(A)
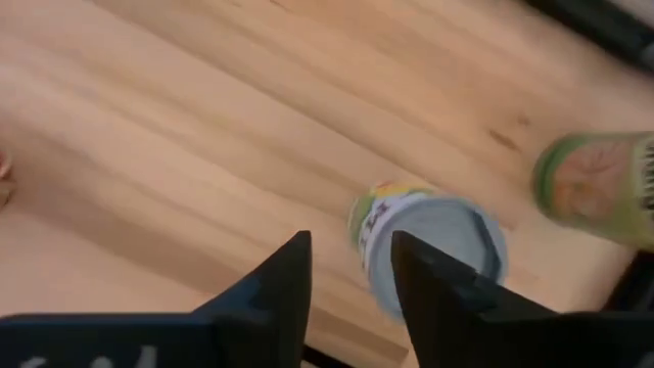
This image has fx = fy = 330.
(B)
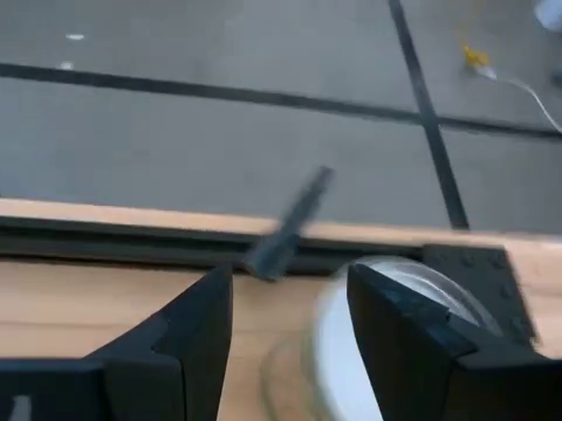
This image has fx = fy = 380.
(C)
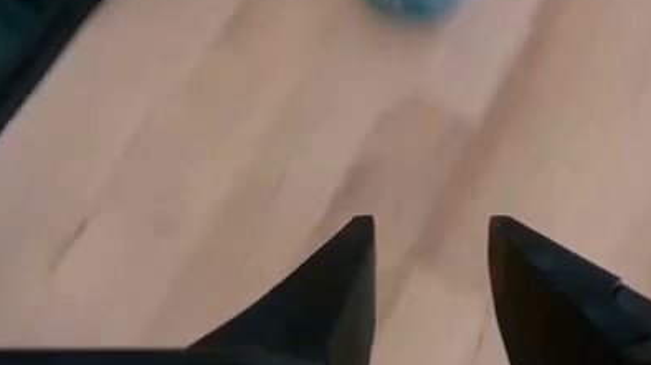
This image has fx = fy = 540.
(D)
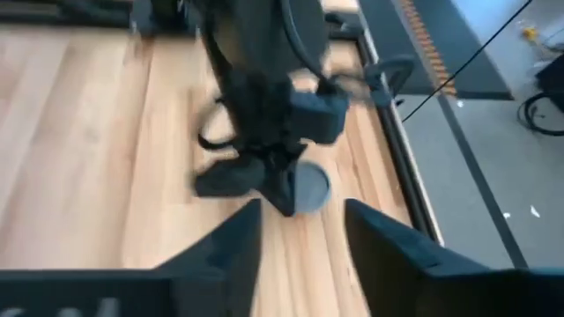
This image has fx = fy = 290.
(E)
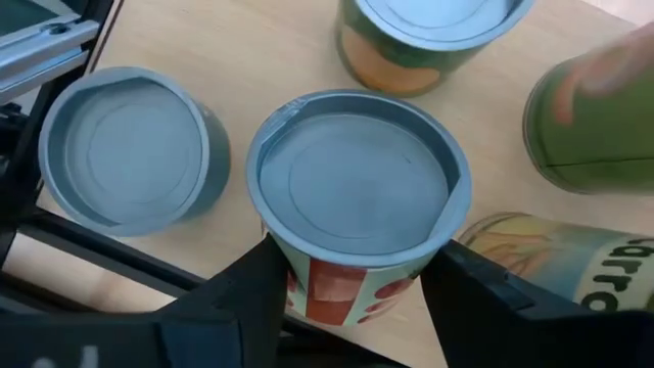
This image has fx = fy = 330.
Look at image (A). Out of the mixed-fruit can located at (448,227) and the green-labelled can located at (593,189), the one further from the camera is the green-labelled can.
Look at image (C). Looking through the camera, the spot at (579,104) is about 270 mm away.
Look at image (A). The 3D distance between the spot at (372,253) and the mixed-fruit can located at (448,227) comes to 36 mm.
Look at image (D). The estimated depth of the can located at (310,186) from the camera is 386 mm.
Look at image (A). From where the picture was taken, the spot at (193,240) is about 226 mm away.
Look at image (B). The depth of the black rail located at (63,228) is 211 mm.
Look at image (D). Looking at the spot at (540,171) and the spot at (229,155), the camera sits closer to the spot at (229,155).
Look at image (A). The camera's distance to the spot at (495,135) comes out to 224 mm.
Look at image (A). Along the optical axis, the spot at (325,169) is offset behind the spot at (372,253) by 75 mm.
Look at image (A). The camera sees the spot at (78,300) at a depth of 228 mm.
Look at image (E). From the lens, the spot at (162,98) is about 118 mm away.
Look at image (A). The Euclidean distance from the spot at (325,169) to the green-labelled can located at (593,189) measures 160 mm.
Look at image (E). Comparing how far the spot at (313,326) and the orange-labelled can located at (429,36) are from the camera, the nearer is the orange-labelled can located at (429,36).
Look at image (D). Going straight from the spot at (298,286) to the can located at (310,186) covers 127 mm.
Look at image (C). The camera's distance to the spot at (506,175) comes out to 264 mm.
